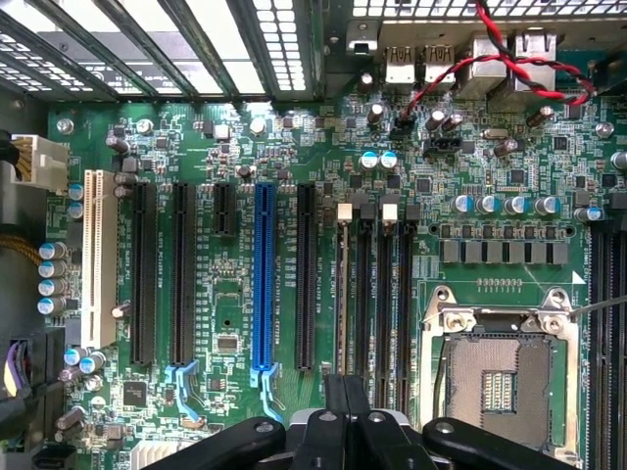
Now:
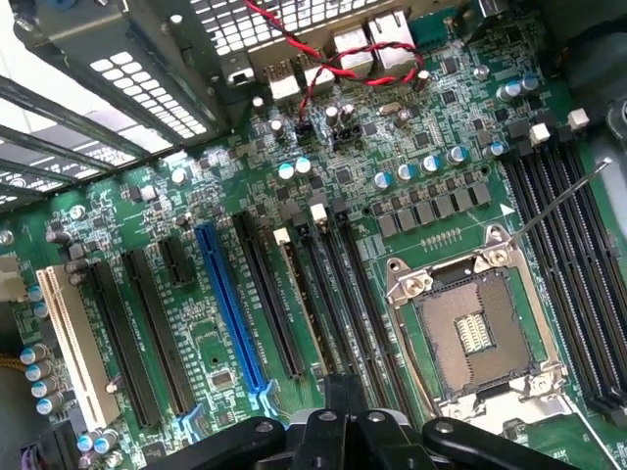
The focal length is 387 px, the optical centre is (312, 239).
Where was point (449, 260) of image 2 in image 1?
[499, 309]
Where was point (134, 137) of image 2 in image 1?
[233, 72]
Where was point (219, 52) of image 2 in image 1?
[355, 12]
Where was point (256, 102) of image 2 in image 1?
[365, 79]
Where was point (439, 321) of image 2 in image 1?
[467, 366]
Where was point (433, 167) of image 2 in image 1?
[520, 209]
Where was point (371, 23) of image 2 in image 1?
[519, 37]
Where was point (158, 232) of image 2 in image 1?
[216, 174]
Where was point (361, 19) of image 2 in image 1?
[509, 29]
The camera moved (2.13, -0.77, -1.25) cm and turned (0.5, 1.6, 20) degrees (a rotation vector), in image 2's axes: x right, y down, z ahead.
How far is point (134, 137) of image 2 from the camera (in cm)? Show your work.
Match in image 1: (233, 72)
Lens distortion: small
Without the rotation = (233, 72) rotated by (-0.5, -1.6, -20) degrees = (170, 114)
Parallax in x = 170 - 134 = 36 px
Pixels from centre = 170 - 312 = -142 px
Depth = (focal length × move right - pixels from centre × move ahead) / parallax = (387 × 2.13 - (-142) × (-1.25)) / 36 = (824.31 - 177.5) / 36 = 646.81 / 36 = 18.0 cm
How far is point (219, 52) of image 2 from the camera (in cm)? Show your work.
Match in image 1: (355, 12)
Lens distortion: small
Without the rotation = (355, 12) rotated by (-0.5, -1.6, -20) degrees = (265, 17)
Parallax in x = 265 - 219 = 46 px
Pixels from centre = 265 - 312 = -47 px
Depth = (focal length × move right - pixels from centre × move ahead) / parallax = (387 × 2.13 - (-47) × (-1.25)) / 46 = (824.31 - 58.75) / 46 = 765.56 / 46 = 16.6 cm
